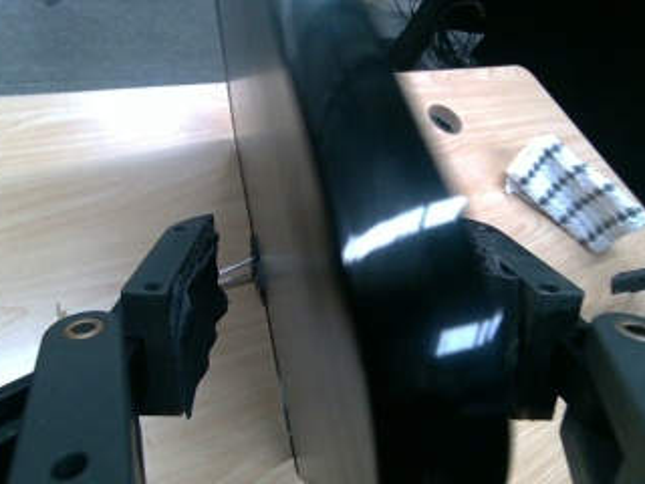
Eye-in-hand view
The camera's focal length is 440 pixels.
From end to end, how long is the cloth at (575, 192)?
About 14.2 centimetres.
Would you say the cloth at (575, 192) is wider than 3 centimetres? Yes or no?
Yes.
